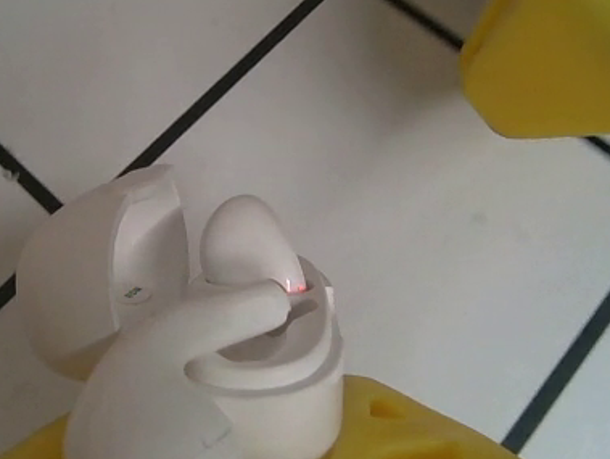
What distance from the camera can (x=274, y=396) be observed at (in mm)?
66

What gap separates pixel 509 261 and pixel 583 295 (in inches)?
0.67

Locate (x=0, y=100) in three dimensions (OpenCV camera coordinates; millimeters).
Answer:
(-76, -32, 149)

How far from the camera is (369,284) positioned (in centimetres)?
14.5

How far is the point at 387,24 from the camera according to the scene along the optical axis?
166 mm

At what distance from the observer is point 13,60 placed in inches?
6.02

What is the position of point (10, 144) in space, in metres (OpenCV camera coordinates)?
(-0.071, -0.021, 0.146)

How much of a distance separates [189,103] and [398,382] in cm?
8.0

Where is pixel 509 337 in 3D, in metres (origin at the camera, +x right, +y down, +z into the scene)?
(0.043, 0.023, 0.144)

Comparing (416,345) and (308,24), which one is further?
(308,24)

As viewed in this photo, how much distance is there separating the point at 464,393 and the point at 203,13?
11.1 cm

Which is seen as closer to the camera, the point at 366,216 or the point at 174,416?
the point at 174,416

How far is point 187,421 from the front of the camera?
0.06 meters

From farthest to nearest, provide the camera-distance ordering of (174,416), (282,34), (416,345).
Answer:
(282,34) > (416,345) > (174,416)

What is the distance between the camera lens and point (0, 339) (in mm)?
133

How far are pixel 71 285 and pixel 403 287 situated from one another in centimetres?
9.2

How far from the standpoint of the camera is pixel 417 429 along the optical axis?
0.256 feet

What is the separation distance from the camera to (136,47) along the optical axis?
157mm

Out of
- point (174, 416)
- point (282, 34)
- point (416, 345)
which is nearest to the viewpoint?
point (174, 416)

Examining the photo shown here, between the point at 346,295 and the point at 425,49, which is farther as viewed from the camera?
the point at 425,49

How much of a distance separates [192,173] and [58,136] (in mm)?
34

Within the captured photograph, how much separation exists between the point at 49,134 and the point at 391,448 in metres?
0.11

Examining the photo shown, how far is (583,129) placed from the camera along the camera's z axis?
106mm
